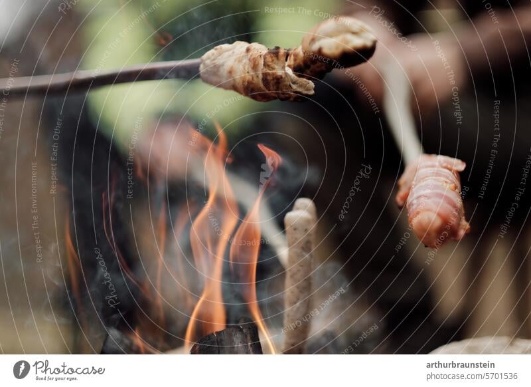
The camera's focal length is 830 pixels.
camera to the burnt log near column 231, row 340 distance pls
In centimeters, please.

It's about 84.0 cm away.

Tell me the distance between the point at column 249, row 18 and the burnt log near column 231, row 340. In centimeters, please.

Approximately 32.5 cm.

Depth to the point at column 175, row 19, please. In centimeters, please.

Its depth is about 84.1 cm.

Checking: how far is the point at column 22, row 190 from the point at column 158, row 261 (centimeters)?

15.8 cm or so.

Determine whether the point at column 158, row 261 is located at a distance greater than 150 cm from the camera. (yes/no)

No.

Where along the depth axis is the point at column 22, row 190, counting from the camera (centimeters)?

The depth is 85.1 cm.

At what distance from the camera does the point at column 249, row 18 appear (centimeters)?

Somewhere near 83.7 cm.

